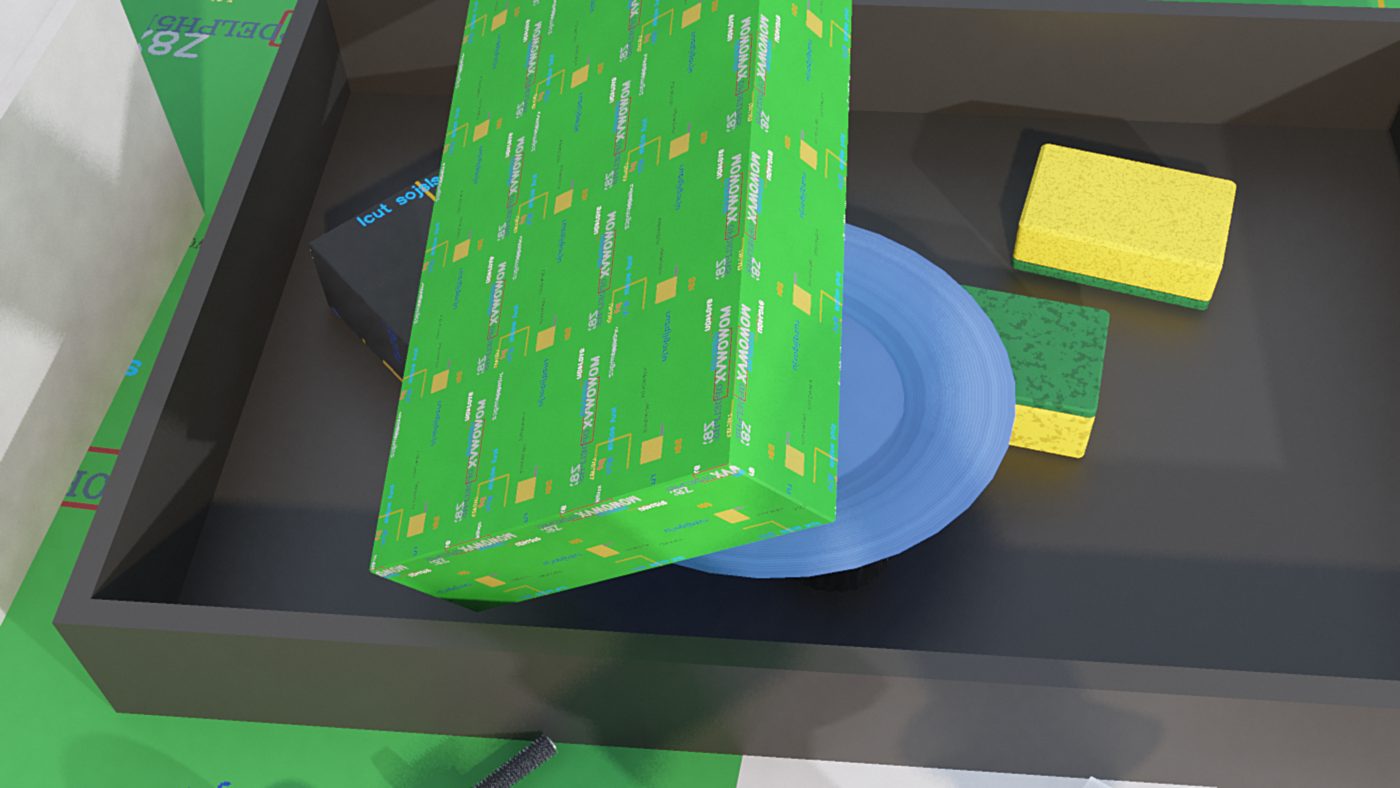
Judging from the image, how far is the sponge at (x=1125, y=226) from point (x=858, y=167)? 5.9 inches
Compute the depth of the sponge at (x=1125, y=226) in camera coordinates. 29.5 inches
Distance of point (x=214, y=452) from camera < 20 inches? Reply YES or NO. NO
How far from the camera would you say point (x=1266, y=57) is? 31.5 inches
